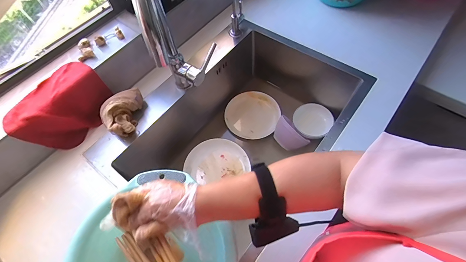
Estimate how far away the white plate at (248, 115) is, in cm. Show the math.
Edges: (223, 115), (281, 115)
Physical span ≈ 19.4 cm
Apparent span = 281 - 223 = 58 px
Focal length ≈ 240 px
Depth = focal length × physical span / apparent span = 240 × 19.4 / 58 = 80.3 cm
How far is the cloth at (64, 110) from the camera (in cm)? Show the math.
Edges: (9, 136), (89, 66)
Physical span ≈ 24.7 cm
Apparent span = √((89 - 9)² + (136 - 66)²) = 106 px
Depth = focal length × physical span / apparent span = 240 × 24.7 / 106 = 55.9 cm
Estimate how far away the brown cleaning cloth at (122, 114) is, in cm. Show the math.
Edges: (125, 90), (125, 136)
Physical span ≈ 11.1 cm
Apparent span = 136 - 90 = 46 px
Depth = focal length × physical span / apparent span = 240 × 11.1 / 46 = 57.9 cm
